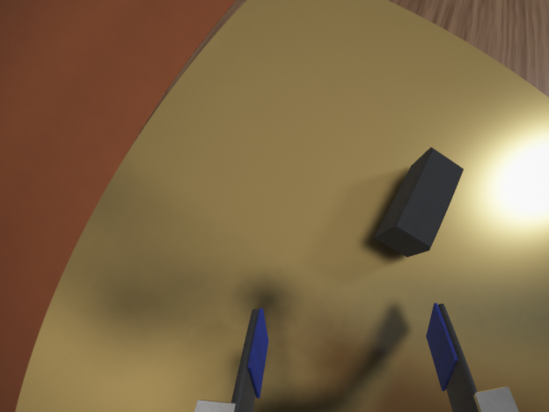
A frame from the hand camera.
[request] Report fingertip-to-block range. Give it in mm. Digits only.
[reply] 65
[request] Would the gripper still be short of the spot at pixel (472, 33) after advancing 250 mm in the direction it points? Yes or no?
[reply] No.
[request] to get to the spot at pixel (505, 49), which way does the gripper go and how far on each axis
Give it in mm. Digits only. Use signs: + is right and up and forward.
[reply] 143, 131, 164
[request] Robot, how far forward along the tool axis is the spot at pixel (358, 320) from your fingertips (mm)? Digits only.
[reply] 13
[request] In this picture, the spot at pixel (472, 33) is left of the gripper or right?
[reply] right
[request] how far sideways is the spot at pixel (358, 320) from the tool tip
Give it in mm. Digits only. Positive means right.
[reply] 6
